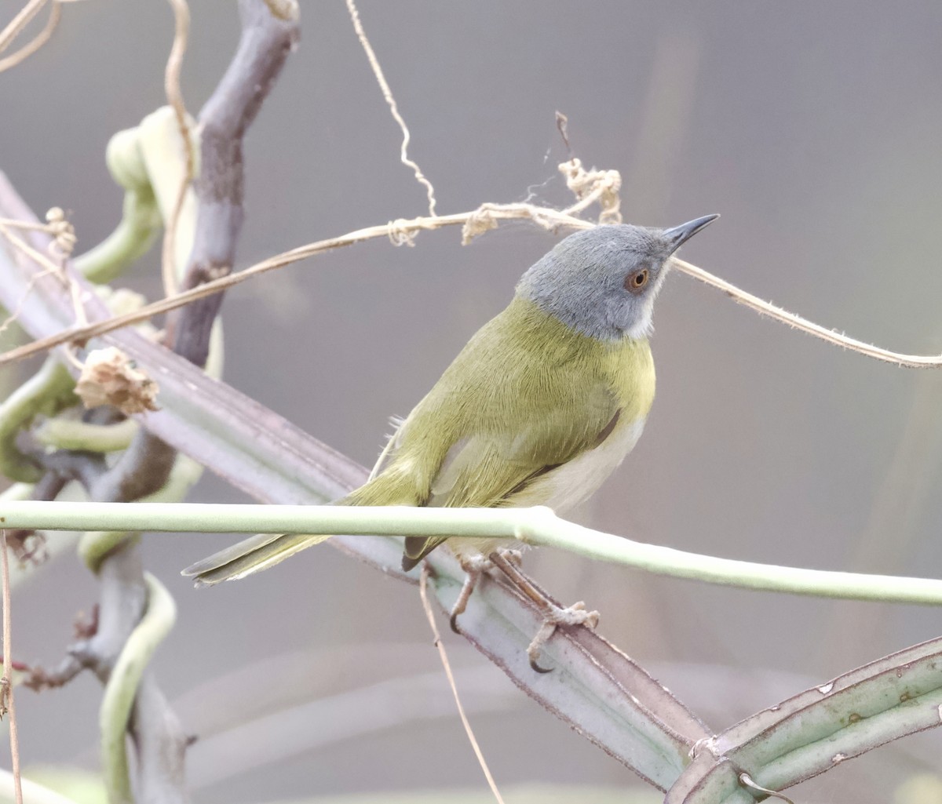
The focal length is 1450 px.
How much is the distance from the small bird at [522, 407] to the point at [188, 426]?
~0.056 meters.
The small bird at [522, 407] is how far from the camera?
~0.245 meters.
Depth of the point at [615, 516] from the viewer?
~0.269 meters.
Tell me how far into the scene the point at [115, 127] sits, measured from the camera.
~0.287 meters.
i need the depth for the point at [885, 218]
~0.257 meters.
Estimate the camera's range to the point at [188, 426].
~0.240 meters.
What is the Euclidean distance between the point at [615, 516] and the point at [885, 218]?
~0.072 meters.
